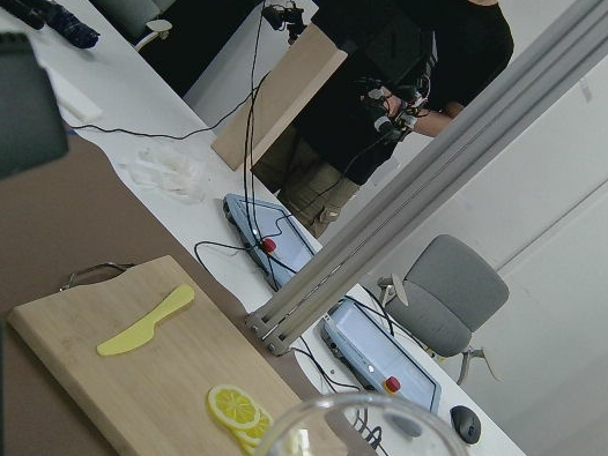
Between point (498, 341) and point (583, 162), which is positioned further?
point (498, 341)

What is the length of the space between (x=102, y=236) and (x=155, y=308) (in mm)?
128

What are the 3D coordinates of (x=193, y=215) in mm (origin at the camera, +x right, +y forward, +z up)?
(-218, 1058, 25)

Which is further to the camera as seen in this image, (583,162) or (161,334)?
(583,162)

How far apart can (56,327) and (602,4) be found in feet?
1.98

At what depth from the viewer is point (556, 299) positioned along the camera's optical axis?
2.44 m

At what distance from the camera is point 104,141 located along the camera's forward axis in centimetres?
102.8

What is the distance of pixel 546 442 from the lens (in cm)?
257.4

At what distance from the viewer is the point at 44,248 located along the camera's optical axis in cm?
56.5

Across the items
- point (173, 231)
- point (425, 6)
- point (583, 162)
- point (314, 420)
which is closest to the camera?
point (314, 420)

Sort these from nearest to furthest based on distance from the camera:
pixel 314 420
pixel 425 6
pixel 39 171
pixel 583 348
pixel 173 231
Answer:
pixel 314 420 → pixel 39 171 → pixel 173 231 → pixel 425 6 → pixel 583 348

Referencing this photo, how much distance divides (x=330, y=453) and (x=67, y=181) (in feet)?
1.91

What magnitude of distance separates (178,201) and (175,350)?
1.781ft

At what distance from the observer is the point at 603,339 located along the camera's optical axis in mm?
2408

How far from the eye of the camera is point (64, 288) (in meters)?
0.53

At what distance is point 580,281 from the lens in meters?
2.39

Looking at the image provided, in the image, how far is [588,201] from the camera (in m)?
2.31

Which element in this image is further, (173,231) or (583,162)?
(583,162)

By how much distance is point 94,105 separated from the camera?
3.552 feet

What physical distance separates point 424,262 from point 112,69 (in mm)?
1371

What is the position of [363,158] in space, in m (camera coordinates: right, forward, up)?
(0.184, 1.656, 0.214)

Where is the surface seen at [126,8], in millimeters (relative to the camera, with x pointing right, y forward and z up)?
(-790, 2422, 979)

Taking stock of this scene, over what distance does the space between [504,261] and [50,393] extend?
2.33 m
